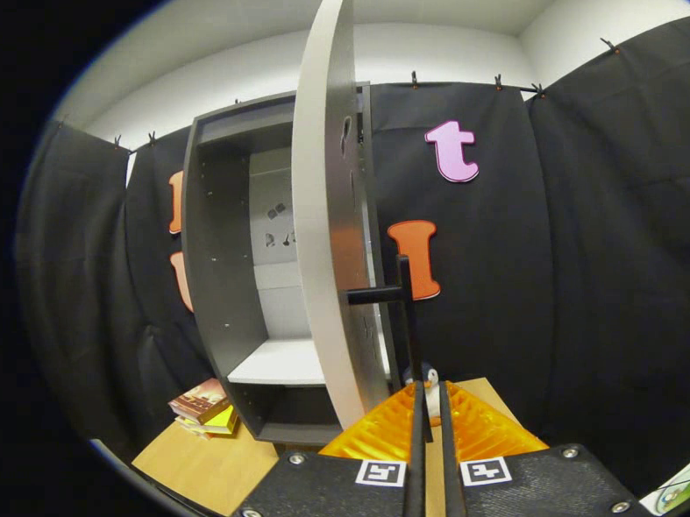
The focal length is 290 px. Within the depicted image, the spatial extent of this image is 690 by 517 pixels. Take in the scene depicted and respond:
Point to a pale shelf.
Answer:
(279, 364)

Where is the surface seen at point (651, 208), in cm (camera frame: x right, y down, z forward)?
(45.5, -9.9, 24.3)

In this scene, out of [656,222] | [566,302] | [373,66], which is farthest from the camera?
[373,66]

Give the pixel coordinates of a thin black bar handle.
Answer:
[406, 299]

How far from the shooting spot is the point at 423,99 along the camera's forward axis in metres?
0.494

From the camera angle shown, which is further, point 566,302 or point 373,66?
point 373,66

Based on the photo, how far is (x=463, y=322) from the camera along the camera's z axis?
507 millimetres

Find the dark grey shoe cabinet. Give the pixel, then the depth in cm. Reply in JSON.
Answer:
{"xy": [213, 245], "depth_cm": 30.2}

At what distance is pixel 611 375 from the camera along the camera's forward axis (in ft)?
1.055

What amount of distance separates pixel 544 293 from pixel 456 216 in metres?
0.269

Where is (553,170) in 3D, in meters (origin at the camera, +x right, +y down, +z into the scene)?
(0.413, -0.220, 0.451)

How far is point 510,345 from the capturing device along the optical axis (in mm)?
496

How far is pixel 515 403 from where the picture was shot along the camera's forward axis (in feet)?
1.640

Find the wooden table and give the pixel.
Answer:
[204, 464]

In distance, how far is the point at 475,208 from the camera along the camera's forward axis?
49.5 centimetres

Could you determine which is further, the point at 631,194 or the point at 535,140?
the point at 535,140

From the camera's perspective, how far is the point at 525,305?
0.489 meters

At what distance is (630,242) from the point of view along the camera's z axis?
0.964 feet

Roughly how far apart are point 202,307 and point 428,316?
39.8cm

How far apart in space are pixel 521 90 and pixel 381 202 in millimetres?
458

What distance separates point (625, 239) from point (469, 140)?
36.9cm
